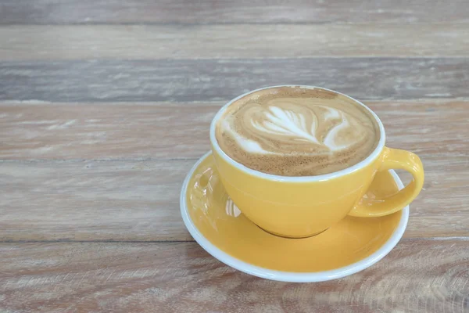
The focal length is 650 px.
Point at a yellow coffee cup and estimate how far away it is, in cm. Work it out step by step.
Location: (315, 192)
Edge pixels: (226, 190), (423, 184)
Apparent size = √((423 − 226)² + (190 − 184)²) = 197 px
Real size ≈ 12.2 cm
Depth = focal length × real size / apparent size = 650 × 12.2 / 197 = 40.3 cm
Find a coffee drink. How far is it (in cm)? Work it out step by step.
Location: (296, 131)
Edge pixels: (215, 130), (379, 133)
Apparent size = √((379 − 215)² + (133 − 130)²) = 164 px
Real size ≈ 10.8 cm
Depth = focal length × real size / apparent size = 650 × 10.8 / 164 = 42.8 cm
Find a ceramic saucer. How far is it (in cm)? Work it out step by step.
Location: (284, 251)
Edge pixels: (184, 220), (393, 246)
Apparent size = √((393 − 184)² + (246 − 220)²) = 211 px
Real size ≈ 13.6 cm
Depth = focal length × real size / apparent size = 650 × 13.6 / 211 = 41.9 cm
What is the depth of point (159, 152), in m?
0.54
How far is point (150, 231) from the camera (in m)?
0.45
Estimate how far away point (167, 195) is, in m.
0.49
